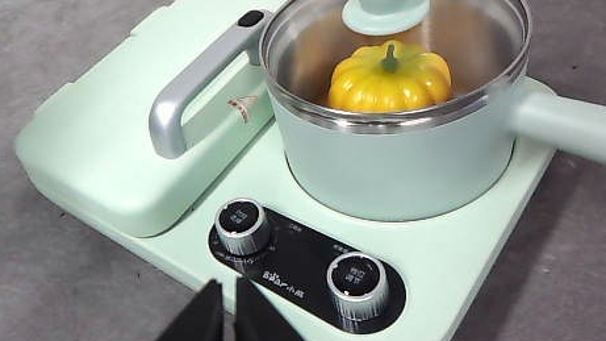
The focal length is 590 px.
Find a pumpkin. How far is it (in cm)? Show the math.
Location: (389, 79)
Edges: (331, 76), (451, 76)
Apparent size = 451 - 331 = 120 px
Physical size ≈ 7.7 cm
Depth = focal length · physical size / apparent size = 590 · 7.7 / 120 = 37.9 cm
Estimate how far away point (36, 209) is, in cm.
54.4
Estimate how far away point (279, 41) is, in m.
0.39
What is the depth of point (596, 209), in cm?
40.5
